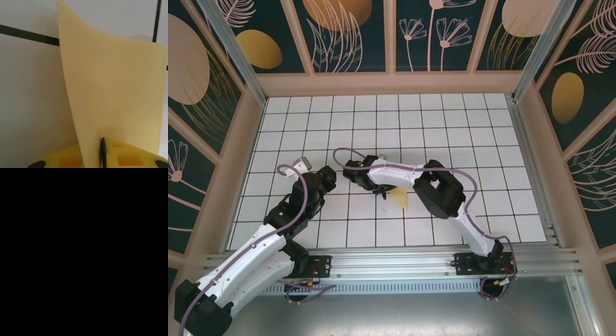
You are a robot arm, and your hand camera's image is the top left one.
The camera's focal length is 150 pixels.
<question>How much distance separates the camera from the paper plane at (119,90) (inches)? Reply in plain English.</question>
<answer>Roughly 3.9 in.</answer>
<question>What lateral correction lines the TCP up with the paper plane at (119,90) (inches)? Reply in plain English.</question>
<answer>Estimate: 0.5 in right.</answer>
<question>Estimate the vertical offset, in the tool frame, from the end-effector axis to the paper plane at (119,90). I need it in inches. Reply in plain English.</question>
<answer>Should be 1.1 in up.</answer>
